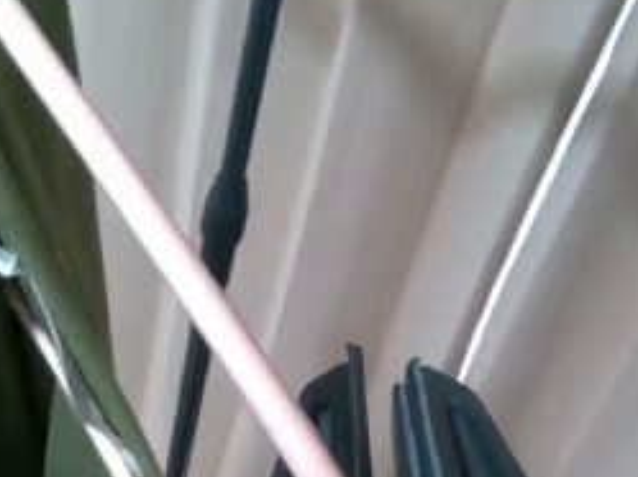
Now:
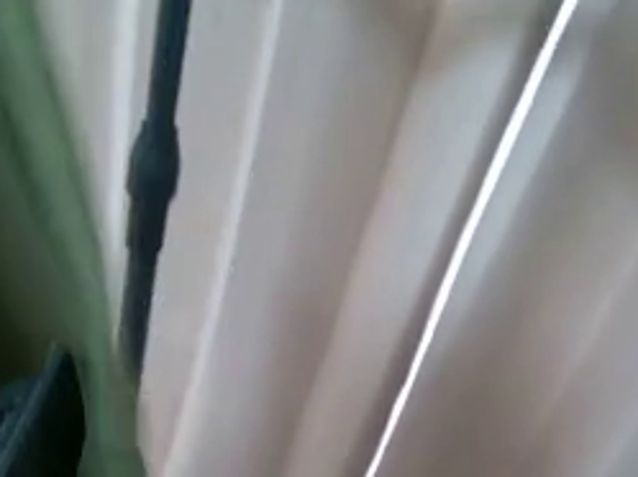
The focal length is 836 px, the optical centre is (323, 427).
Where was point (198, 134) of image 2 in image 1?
[263, 186]
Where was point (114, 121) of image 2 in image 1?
[183, 164]
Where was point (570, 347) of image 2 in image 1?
[594, 385]
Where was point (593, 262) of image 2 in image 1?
[615, 308]
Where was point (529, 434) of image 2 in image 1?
[555, 466]
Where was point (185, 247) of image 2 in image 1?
[244, 287]
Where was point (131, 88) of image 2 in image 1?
[203, 144]
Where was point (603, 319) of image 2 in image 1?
[624, 360]
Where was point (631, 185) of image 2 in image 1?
out of view
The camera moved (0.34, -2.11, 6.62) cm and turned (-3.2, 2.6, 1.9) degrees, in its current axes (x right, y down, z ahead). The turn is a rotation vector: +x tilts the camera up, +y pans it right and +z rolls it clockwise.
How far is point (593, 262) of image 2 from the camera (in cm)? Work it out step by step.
In image 1: (615, 308)
Lens distortion: small
Corrected for the turn = (615, 308) rotated by (3.2, -2.6, -1.9) degrees = (571, 253)
Parallax in x = 571 − 593 = -22 px
Pixels from centre = 571 − 323 = 248 px
Depth = (focal length × move right − pixels from centre × move ahead) ÷ parallax = (836 × 0.34 − 248 × 6.62) ÷ (-22) = (284.24 − 1641.76) ÷ (-22) = -1357.52 ÷ (-22) = 61.7 cm
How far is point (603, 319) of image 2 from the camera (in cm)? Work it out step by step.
In image 1: (624, 360)
Lens distortion: small
Corrected for the turn = (624, 360) rotated by (3.2, -2.6, -1.9) degrees = (580, 305)
Parallax in x = 580 − 603 = -23 px
Pixels from centre = 580 − 323 = 257 px
Depth = (focal length × move right − pixels from centre × move ahead) ÷ parallax = (836 × 0.34 − 257 × 6.62) ÷ (-23) = (284.24 − 1701.34) ÷ (-23) = -1417.1 ÷ (-23) = 61.6 cm
